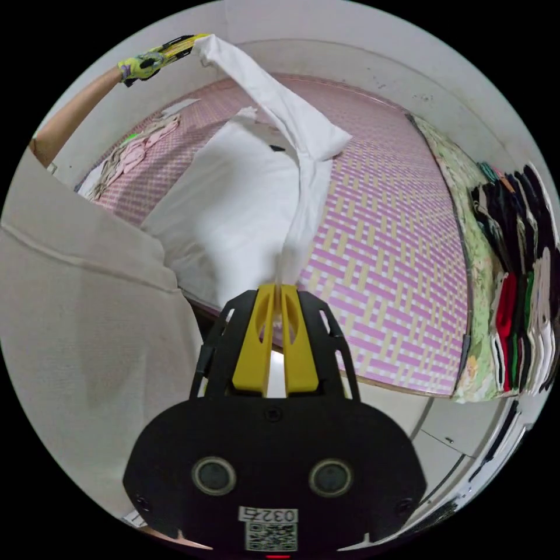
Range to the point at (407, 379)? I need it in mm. roughly 306 millimetres
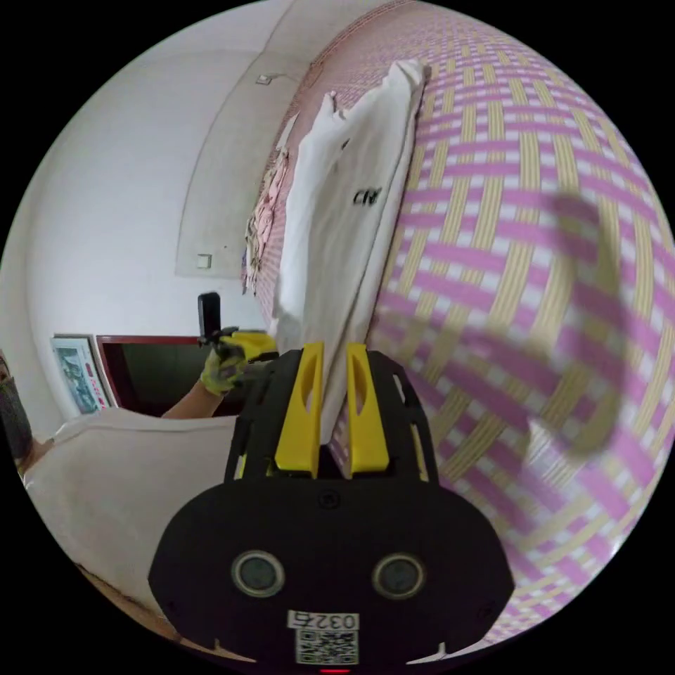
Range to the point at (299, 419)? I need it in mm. roughly 73 millimetres
